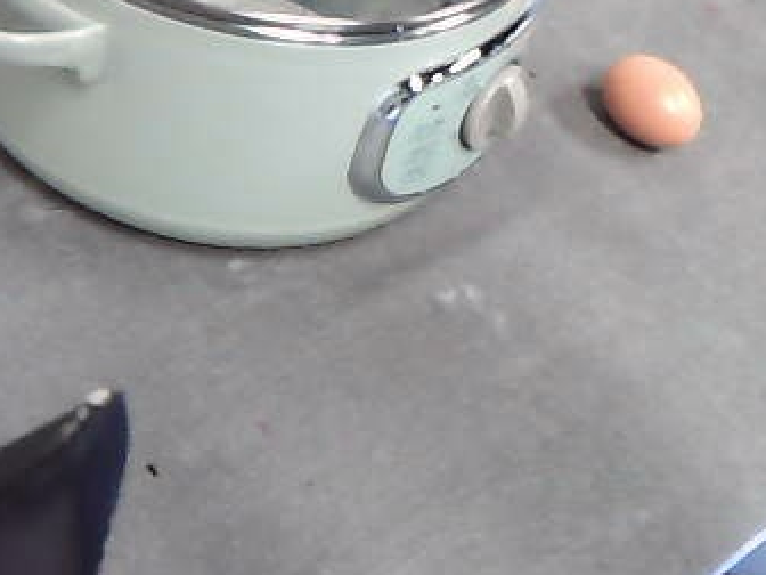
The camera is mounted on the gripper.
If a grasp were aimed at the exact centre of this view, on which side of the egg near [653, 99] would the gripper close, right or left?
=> left
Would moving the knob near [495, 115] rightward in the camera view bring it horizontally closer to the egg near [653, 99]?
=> yes
